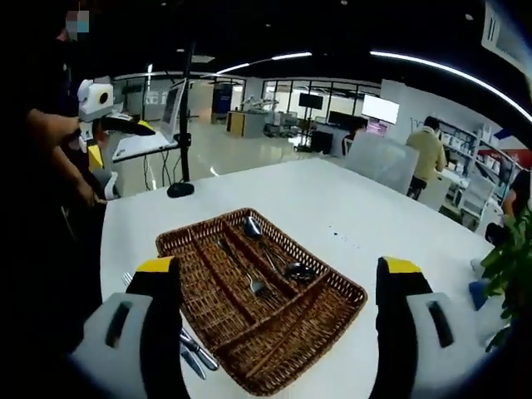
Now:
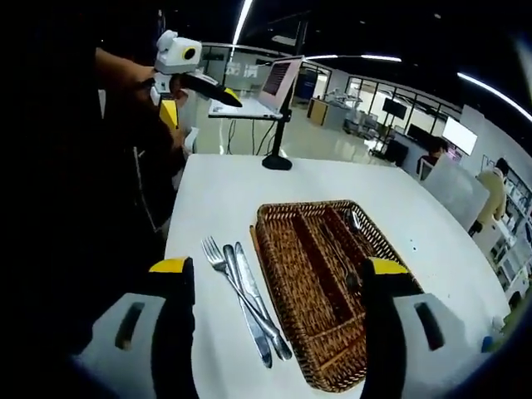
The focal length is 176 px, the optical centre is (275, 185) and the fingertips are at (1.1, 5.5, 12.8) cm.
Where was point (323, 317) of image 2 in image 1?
[236, 326]
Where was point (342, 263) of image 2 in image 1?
[245, 271]
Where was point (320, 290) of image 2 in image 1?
[227, 301]
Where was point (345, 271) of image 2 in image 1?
[249, 278]
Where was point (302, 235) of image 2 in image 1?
[201, 254]
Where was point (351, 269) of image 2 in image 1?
[257, 275]
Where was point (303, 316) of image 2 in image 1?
[216, 328]
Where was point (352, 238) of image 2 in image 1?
[247, 245]
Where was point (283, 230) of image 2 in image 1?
[186, 253]
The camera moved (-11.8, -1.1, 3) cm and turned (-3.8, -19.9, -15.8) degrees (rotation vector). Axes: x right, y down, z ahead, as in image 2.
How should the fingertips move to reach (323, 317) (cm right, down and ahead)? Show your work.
Match in image 1: (236, 326)
Lens distortion: too large to triangulate
Depth by eye ≈ 20.8 cm
Right of the camera ≈ 7.5 cm
Down from the camera ≈ 20.7 cm
From the fingertips = (right, down, depth) - fingertips = (7.5, 20.7, 20.8) - (1.1, 5.5, 12.8) = (6.4, 15.2, 8.0) cm
Between the fingers? no
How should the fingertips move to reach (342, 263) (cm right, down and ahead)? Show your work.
Match in image 1: (245, 271)
Lens distortion: too large to triangulate
Depth by eye ≈ 30.5 cm
Right of the camera ≈ 13.3 cm
Down from the camera ≈ 15.4 cm
From the fingertips = (right, down, depth) - fingertips = (13.3, 15.4, 30.5) - (1.1, 5.5, 12.8) = (12.2, 9.9, 17.7) cm
Between the fingers? no
